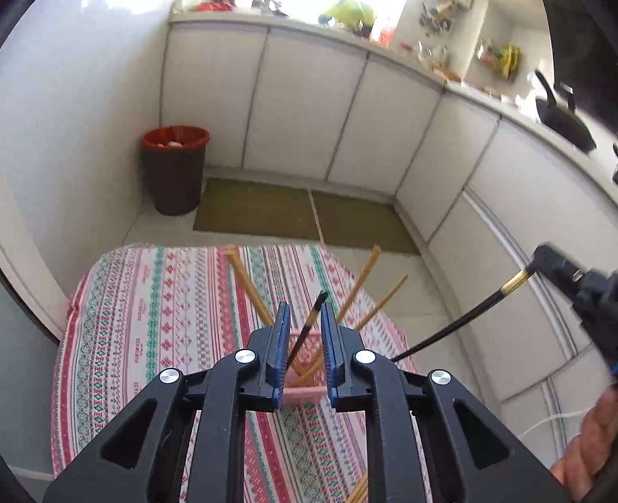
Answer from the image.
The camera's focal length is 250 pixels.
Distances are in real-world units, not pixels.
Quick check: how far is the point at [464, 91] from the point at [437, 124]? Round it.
23 centimeters

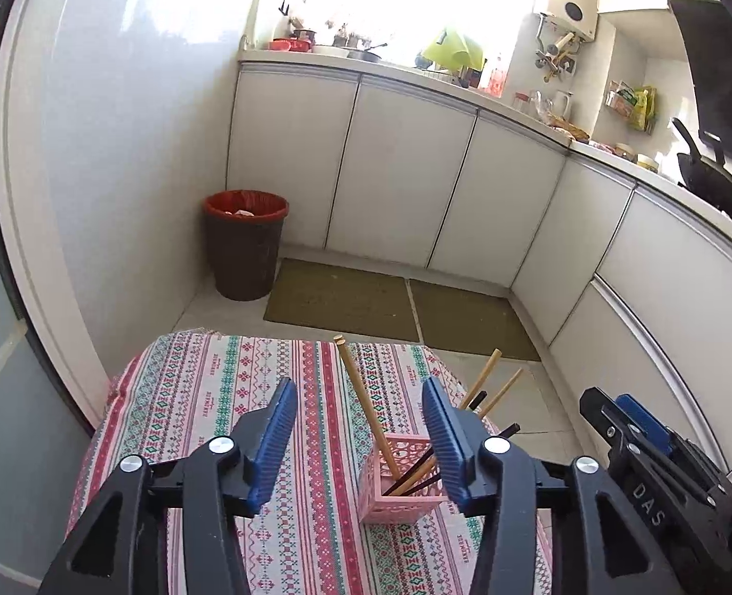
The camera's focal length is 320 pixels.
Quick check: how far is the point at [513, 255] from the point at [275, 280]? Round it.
94 centimeters

